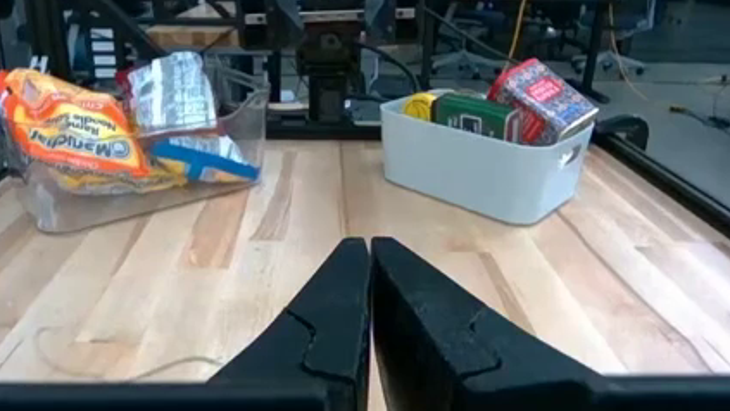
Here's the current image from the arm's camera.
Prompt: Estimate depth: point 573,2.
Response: 407.6 cm

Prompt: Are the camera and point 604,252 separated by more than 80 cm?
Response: No

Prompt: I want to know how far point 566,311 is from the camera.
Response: 43.3 cm

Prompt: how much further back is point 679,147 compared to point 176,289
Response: 305.7 cm

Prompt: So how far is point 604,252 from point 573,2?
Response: 408.7 cm

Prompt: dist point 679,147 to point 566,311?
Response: 353.6 cm

